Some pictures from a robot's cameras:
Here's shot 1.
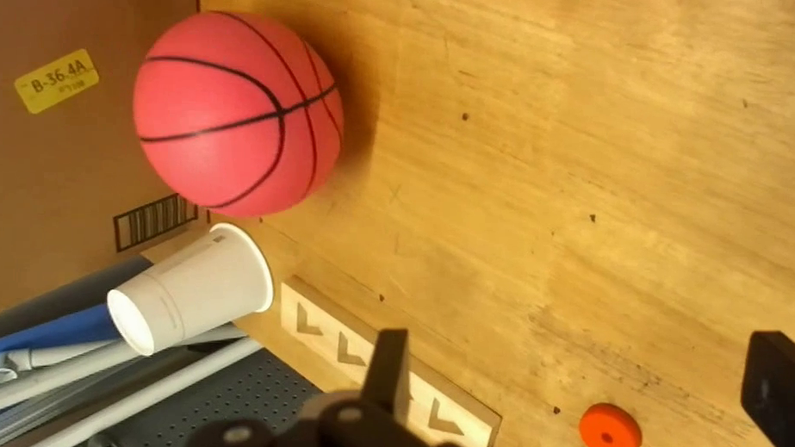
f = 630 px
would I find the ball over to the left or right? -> Left.
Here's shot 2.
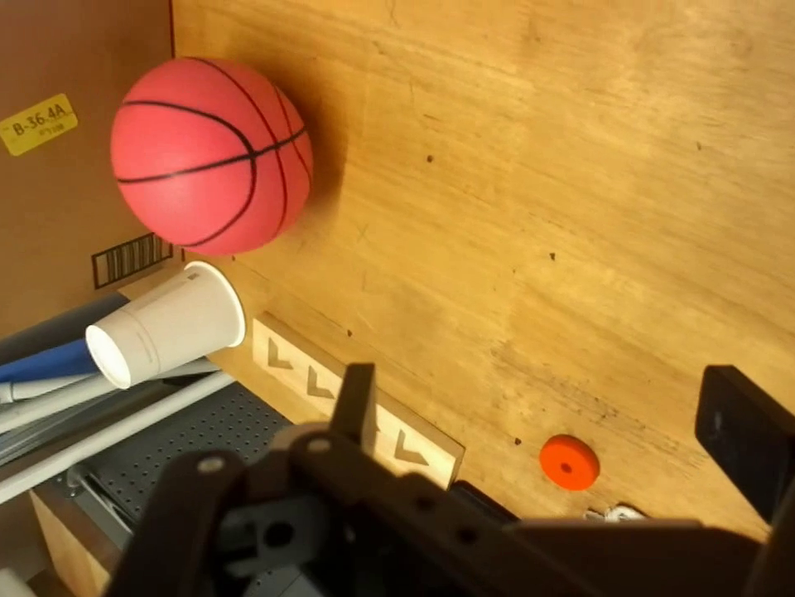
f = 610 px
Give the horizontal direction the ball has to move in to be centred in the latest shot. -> Right.
